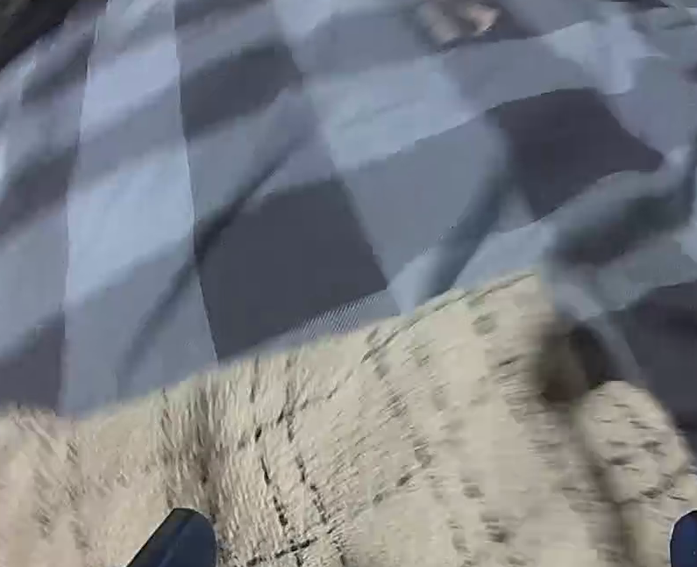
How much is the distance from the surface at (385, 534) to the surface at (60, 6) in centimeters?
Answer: 63.6
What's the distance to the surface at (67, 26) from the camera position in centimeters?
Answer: 49.3
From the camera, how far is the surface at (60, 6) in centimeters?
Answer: 50.0
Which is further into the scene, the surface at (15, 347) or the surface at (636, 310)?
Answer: surface at (15, 347)
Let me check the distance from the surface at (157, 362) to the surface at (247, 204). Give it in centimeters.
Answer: 10.0
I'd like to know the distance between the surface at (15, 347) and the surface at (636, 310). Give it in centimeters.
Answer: 33.8
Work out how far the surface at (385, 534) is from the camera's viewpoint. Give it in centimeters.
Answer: 15.6
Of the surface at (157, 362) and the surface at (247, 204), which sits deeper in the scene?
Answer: surface at (247, 204)
